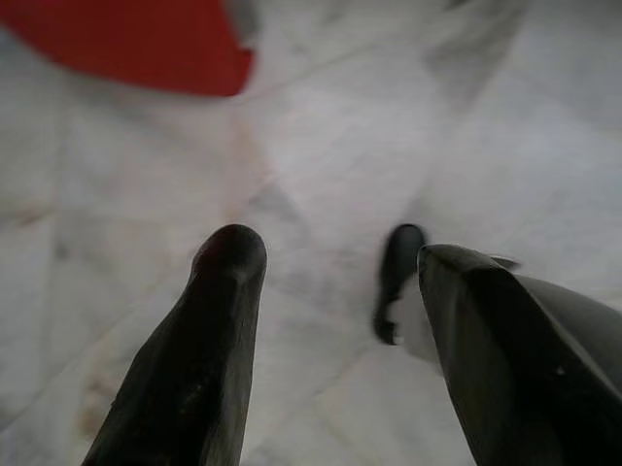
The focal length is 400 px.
Query: How distant is pixel (371, 192) from pixel (334, 422) (cm)? Number only.
Result: 38.8
Query: Say whether pixel (263, 85) is located less than 30cm from the camera that shot this. (Y/N)
Result: N
Query: please estimate depth for pixel (413, 197)
In cm, please. Number only.
Result: 62.5
Query: What distance separates pixel (149, 286) from the camera (cm)? Number only.
Result: 65.6
Query: From this vantage point, how far off is pixel (334, 422) (cm)? Number only.
Result: 65.8
